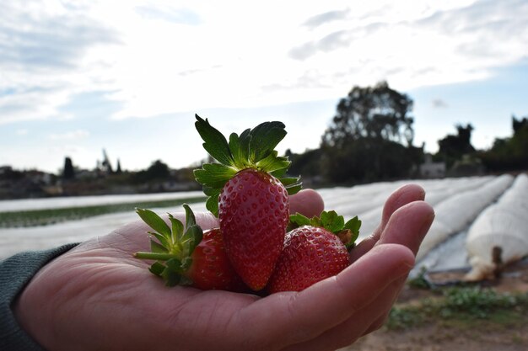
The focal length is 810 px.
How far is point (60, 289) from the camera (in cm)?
33.8
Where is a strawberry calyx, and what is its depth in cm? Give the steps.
Pixel: (241, 157)
Endpoints: (194, 171), (287, 157)
Apparent size = √((287 − 194)² + (171 − 157)²) = 94 px
Real size ≈ 3.9 cm
Distance = focal length × real size ÷ apparent size = 810 × 3.9 ÷ 94 = 33.6 cm
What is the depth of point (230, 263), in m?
0.34
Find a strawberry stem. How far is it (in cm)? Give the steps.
Pixel: (153, 256)
Endpoints: (134, 254), (173, 257)
Apparent size = √((173 − 134)² + (257 − 254)²) = 39 px
Real size ≈ 1.6 cm
Distance = focal length × real size ÷ apparent size = 810 × 1.6 ÷ 39 = 33.2 cm
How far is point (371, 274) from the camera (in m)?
0.28
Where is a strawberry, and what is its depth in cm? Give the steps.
Pixel: (248, 196)
Endpoints: (241, 134), (260, 289)
Apparent size = √((260 − 241)² + (289 − 134)²) = 156 px
Real size ≈ 6.5 cm
Distance = focal length × real size ÷ apparent size = 810 × 6.5 ÷ 156 = 33.8 cm
